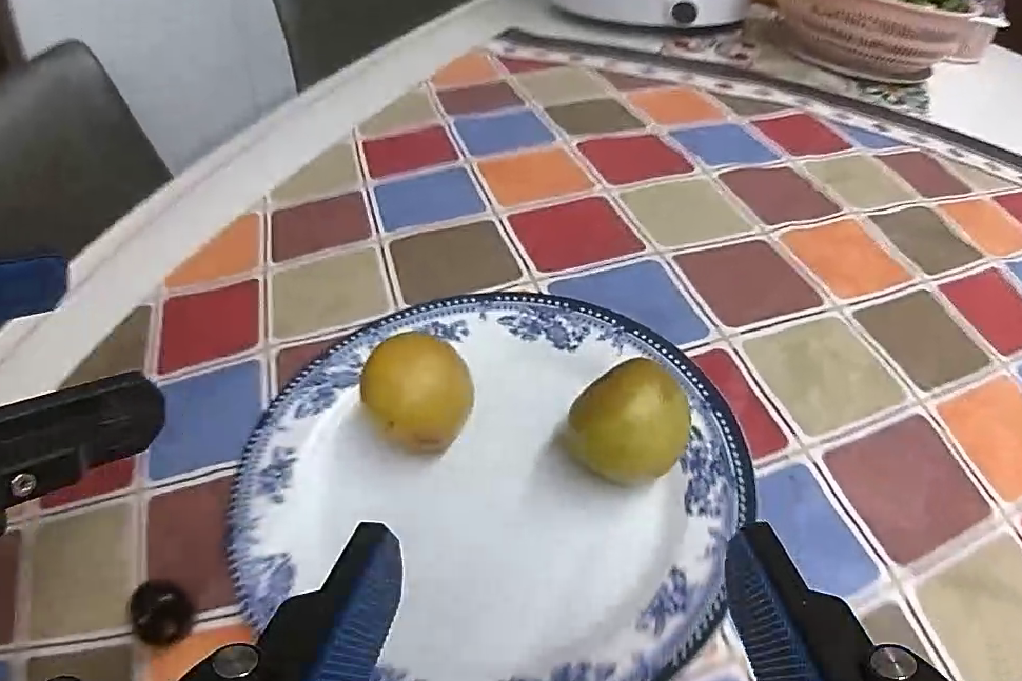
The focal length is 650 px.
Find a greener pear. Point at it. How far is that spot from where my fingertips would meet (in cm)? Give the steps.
Where the fingertips would meet: at (568, 539), depth ≈ 12.9 cm
Greener pear: at (625, 420), depth ≈ 24.2 cm
Ahead = object depth - fingertip depth = 24.2 - 12.9 = 11.3 cm
Right of the fingertips ≈ 2.2 cm
Down from the fingertips ≈ -1.4 cm
Straight-line distance = sqrt(ahead^2 + right^2 + down^2) = sqrt(11.3^2 + 2.2^2 + (-1.4)^2) = 11.6 cm
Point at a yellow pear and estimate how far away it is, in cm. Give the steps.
Position in the image: (414, 391)
Edges: (365, 362), (467, 420)
Apparent size = sqrt((467 - 365)^2 + (420 - 362)^2) = 117 px
Physical size ≈ 4.8 cm
Distance from the camera = focal length * physical size / apparent size = 650 * 4.8 / 117 = 26.7 cm
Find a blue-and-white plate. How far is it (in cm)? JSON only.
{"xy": [533, 583], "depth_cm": 23.5}
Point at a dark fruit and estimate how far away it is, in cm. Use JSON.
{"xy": [161, 609], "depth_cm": 20.1}
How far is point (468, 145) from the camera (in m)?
0.473
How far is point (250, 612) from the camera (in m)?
0.212
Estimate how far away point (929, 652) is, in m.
0.208
